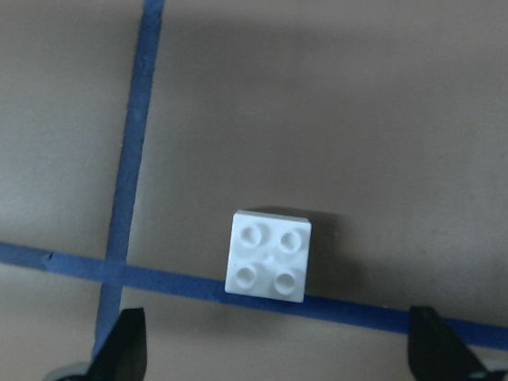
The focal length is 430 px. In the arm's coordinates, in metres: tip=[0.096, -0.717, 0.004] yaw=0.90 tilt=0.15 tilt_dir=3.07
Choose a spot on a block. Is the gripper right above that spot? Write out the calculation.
Block: pixel (268, 250)
Spot straight below the gripper: (279, 303)
Offset right in the picture: about -0.004 m
Offset up in the picture: about 0.023 m
Picture right, in the arm's axes = (cos(yaw), sin(yaw)) = (cos(0.90), sin(0.90)) = (0.622, 0.783)
Picture up, in the arm's axes = (-sin(yaw), cos(yaw)) = (-0.783, 0.622)
Move = offset right * picture right + offset up * picture up = -0.004 * (0.622, 0.783) + 0.023 * (-0.783, 0.622) = (-0.020, 0.011) m
Target = tip + move = (0.096, -0.717) + (-0.020, 0.011) = (0.076, -0.706) m
Distance to move = sqrt((-0.020)^2 + 0.011^2) = 0.023 m
Lined up (within 0.02 m)? 0.023 >= 0.02, so no
